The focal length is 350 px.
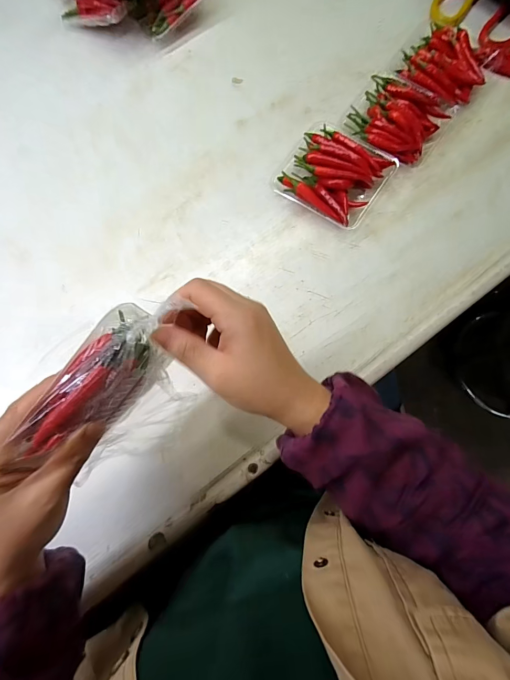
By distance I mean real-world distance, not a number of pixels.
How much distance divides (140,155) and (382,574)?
546 millimetres

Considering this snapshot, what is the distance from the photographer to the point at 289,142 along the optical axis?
1.581ft

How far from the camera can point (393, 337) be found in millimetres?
405

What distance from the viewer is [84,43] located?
536 millimetres

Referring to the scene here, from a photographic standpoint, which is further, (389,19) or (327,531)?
(389,19)

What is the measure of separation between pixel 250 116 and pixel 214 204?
6.24 inches

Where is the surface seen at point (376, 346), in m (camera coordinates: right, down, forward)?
(0.142, 0.007, 0.406)

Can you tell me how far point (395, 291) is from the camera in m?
0.42

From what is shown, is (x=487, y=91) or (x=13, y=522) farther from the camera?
(x=487, y=91)

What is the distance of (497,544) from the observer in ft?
0.72

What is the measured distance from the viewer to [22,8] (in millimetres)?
557

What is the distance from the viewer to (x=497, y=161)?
19.03 inches

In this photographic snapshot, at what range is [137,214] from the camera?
1.508 ft

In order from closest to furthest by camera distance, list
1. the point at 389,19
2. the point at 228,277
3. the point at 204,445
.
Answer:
the point at 204,445 < the point at 228,277 < the point at 389,19

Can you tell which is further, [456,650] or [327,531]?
[327,531]

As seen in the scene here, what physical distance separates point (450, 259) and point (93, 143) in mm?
519

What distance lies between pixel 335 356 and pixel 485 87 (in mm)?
454

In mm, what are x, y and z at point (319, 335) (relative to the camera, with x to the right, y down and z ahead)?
(77, -6, 412)

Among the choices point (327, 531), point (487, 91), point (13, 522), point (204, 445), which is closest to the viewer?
point (13, 522)

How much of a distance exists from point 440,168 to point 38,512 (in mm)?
574

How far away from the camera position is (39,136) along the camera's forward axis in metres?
0.50

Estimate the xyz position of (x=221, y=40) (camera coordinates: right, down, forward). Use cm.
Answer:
(-5.3, -47.7, 55.3)

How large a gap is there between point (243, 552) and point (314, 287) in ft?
0.95
